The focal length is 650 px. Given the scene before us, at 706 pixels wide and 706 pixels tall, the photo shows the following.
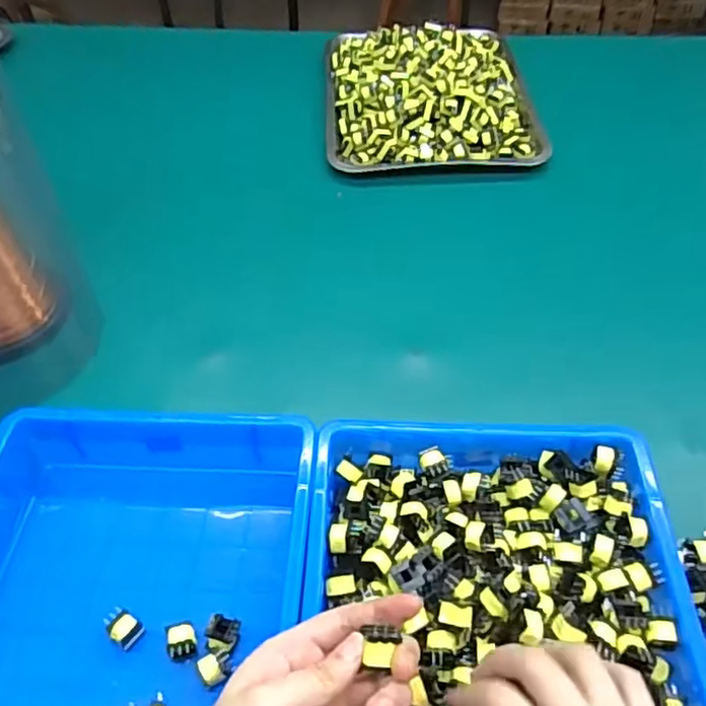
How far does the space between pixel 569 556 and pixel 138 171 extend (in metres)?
0.592

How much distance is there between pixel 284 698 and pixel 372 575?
0.503 feet

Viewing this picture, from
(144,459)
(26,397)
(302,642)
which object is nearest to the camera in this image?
(302,642)

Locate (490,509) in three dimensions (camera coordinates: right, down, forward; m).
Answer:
(0.102, 0.116, 0.478)

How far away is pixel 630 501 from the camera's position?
45.4 centimetres

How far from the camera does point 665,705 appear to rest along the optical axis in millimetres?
377

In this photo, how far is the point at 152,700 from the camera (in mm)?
411

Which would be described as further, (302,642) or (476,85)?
(476,85)

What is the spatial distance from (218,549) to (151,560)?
0.051 meters

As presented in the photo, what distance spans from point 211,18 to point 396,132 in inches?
83.96

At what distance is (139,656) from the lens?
1.426 feet

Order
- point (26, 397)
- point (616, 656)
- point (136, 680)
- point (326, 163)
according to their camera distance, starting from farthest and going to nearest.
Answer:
point (326, 163)
point (26, 397)
point (136, 680)
point (616, 656)

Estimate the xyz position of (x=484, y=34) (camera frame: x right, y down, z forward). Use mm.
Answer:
(202, -489, 991)

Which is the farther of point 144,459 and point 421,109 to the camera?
point 421,109

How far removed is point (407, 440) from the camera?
20.46 inches

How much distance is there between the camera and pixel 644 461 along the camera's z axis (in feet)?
1.541

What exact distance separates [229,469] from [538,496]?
0.243 m

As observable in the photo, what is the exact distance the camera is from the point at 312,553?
427mm

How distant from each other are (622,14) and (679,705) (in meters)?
2.615

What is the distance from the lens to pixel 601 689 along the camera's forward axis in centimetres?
29.7

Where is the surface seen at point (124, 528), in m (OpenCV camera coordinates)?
(-0.178, 0.137, 0.503)

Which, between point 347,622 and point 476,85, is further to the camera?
point 476,85

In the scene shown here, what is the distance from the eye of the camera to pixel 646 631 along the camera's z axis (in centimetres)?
39.5
